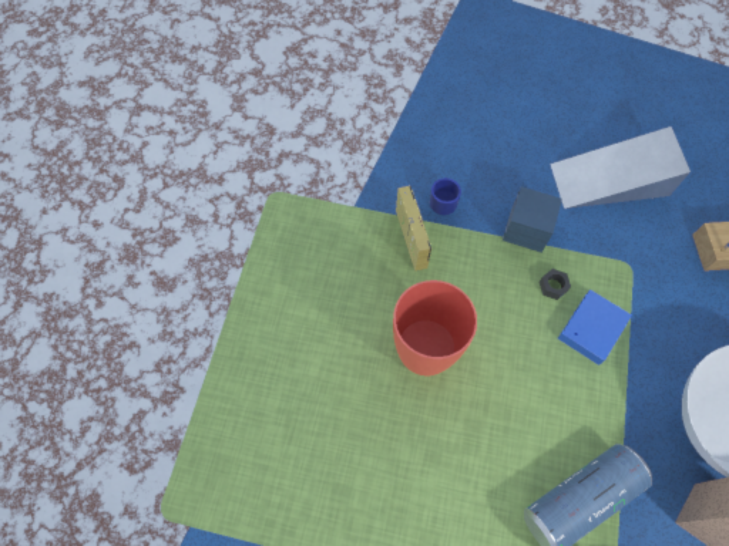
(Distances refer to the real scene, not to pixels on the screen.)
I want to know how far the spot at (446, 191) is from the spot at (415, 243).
5 inches.
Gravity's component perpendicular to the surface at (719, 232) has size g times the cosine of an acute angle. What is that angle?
0 degrees.
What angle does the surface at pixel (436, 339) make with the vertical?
90 degrees.
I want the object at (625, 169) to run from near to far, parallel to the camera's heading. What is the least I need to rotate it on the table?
82 degrees.
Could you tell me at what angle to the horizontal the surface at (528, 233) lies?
89 degrees.
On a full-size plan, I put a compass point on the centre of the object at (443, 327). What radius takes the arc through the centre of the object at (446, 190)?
8 inches.
